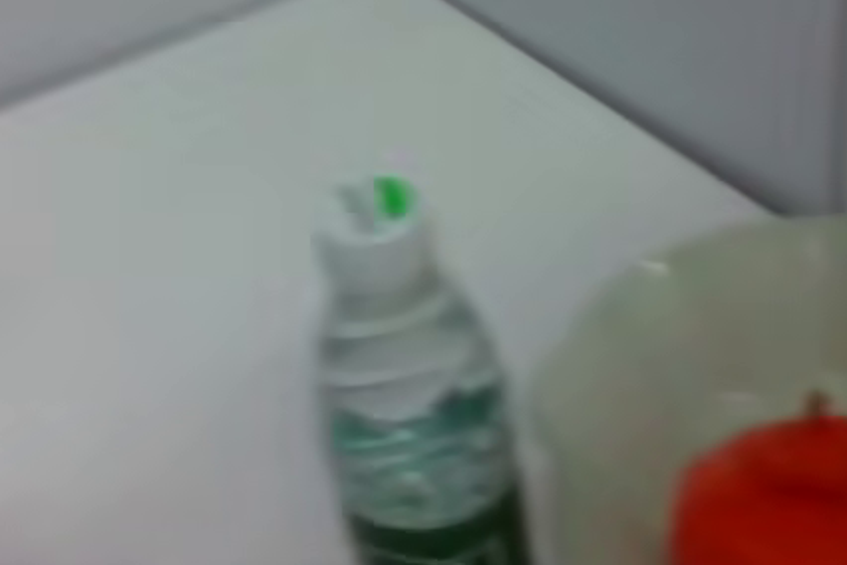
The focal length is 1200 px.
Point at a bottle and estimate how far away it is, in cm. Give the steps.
Pixel: (410, 375)
Edge pixels: (322, 406), (502, 376)
Apparent size = sqrt((502 - 322)**2 + (406 - 376)**2) = 182 px
True size ~ 5.4 cm
Depth = focal length * true size / apparent size = 1200 * 5.4 / 182 = 35.6 cm
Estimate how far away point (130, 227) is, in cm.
63.8
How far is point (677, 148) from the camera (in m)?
0.62
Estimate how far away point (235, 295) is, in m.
0.58
